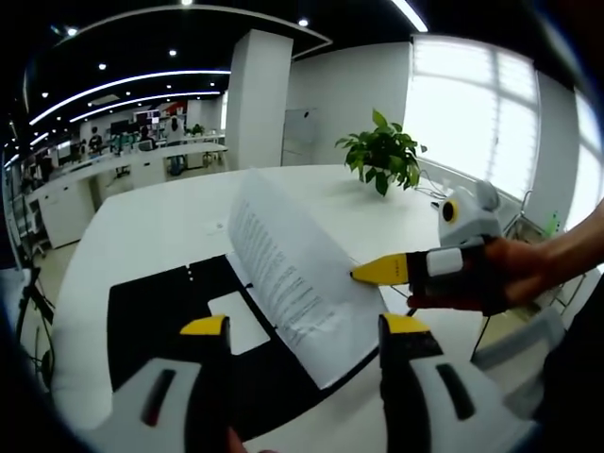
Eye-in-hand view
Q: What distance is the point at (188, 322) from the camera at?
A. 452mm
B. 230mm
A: B
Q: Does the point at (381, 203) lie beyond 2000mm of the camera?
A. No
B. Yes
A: A
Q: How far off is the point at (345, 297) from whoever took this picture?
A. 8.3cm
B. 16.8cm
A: B
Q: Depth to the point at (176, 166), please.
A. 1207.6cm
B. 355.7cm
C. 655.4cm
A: B
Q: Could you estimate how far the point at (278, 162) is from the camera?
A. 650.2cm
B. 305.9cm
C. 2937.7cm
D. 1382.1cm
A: B
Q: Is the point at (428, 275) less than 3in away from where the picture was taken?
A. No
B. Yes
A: A
